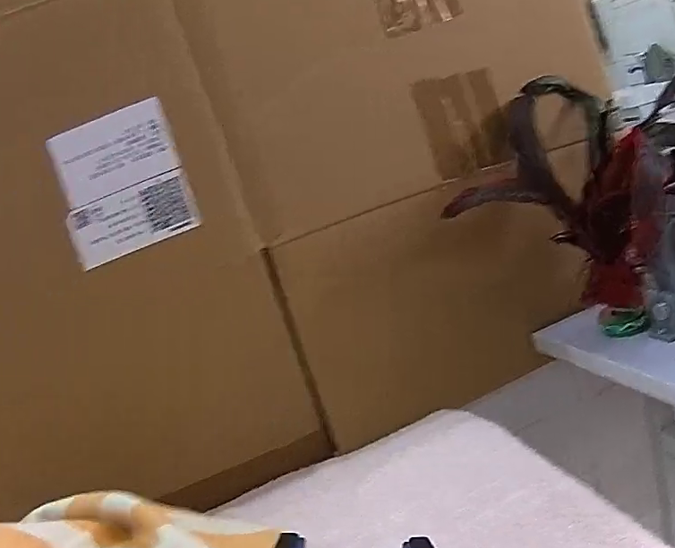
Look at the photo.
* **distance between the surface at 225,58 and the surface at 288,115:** 1.7 inches
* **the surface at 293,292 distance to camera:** 13.7 inches
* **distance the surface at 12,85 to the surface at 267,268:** 6.5 inches
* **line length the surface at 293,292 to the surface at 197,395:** 2.9 inches
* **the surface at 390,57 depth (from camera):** 13.6 inches
